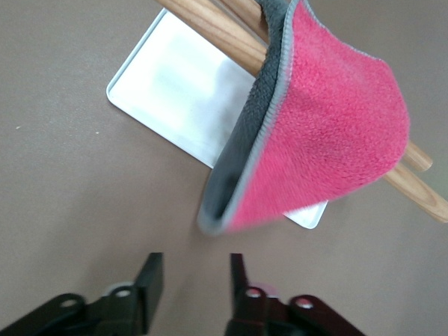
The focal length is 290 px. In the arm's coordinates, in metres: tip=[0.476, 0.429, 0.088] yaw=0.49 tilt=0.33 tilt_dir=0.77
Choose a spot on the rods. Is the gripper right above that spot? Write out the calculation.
Rods: at (212, 22)
Going straight down, the gripper lands at: (169, 232)
Gap right in the image ≈ 0.001 m
Gap up in the image ≈ 0.124 m
Image right, in the arm's axes = (cos(yaw), sin(yaw)) = (cos(0.49), sin(0.49)) = (0.882, 0.471)
Image up, in the arm's axes = (-sin(yaw), cos(yaw)) = (-0.471, 0.882)
Move = gap right * image right + gap up * image up = 0.001 * (0.882, 0.471) + 0.124 * (-0.471, 0.882) = (-0.058, 0.110) m
Target = tip + move = (0.476, 0.429) + (-0.058, 0.110) = (0.418, 0.539) m
Length of the move = sqrt((-0.058)^2 + 0.110^2) = 0.124 m
Lined up (within 0.02 m)? 0.124 >= 0.02, so no
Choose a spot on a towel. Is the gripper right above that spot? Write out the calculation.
Towel: at (325, 156)
Going straight down, the gripper lands at: (169, 232)
Gap right in the image ≈ 0.063 m
Gap up in the image ≈ 0.063 m
Image right, in the arm's axes = (cos(yaw), sin(yaw)) = (cos(0.49), sin(0.49)) = (0.882, 0.471)
Image up, in the arm's axes = (-sin(yaw), cos(yaw)) = (-0.471, 0.882)
Move = gap right * image right + gap up * image up = 0.063 * (0.882, 0.471) + 0.063 * (-0.471, 0.882) = (0.026, 0.085) m
Target = tip + move = (0.476, 0.429) + (0.026, 0.085) = (0.502, 0.514) m
Length of the move = sqrt(0.026^2 + 0.085^2) = 0.089 m
Lined up (within 0.02 m)? 0.089 >= 0.02, so no
